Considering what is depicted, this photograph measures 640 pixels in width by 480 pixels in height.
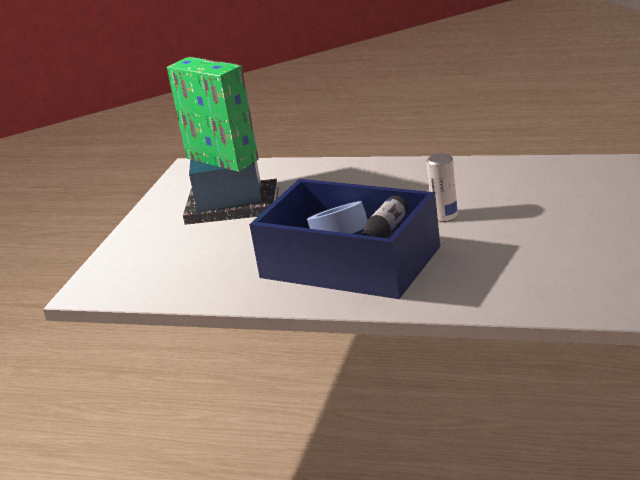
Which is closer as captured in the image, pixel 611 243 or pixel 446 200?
pixel 611 243

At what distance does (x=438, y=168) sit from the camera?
2.14 m

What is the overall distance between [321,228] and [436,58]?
3.38 meters

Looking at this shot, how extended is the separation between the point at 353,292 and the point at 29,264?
223.3 cm

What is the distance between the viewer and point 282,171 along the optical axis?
253.2 centimetres

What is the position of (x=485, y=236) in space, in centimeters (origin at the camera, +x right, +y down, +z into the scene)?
(32.7, -0.7, 212.5)

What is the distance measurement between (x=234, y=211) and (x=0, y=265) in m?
1.91

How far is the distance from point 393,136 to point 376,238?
261.7 centimetres

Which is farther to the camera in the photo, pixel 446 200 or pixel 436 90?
pixel 436 90

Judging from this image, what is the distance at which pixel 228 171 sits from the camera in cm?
230.8

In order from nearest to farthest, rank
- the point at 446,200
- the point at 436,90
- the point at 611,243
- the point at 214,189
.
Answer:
the point at 611,243 < the point at 446,200 < the point at 214,189 < the point at 436,90

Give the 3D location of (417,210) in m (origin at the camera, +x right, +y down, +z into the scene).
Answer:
(0.181, -0.055, 2.002)

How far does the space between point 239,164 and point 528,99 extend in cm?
264.3

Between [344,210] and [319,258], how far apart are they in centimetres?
10.8

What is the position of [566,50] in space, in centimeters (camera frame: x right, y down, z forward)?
(117.1, -90.0, 511.4)

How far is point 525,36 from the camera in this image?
5.37 metres

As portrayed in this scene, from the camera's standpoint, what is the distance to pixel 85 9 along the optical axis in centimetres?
504.5

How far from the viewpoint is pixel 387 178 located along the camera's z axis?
241.9cm

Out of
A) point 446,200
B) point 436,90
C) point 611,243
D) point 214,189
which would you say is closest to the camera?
point 611,243

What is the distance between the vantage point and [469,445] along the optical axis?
272.0 centimetres

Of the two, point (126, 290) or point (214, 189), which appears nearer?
point (126, 290)

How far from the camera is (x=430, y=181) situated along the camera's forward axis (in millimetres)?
2169

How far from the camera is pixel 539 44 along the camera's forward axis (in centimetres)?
523.8
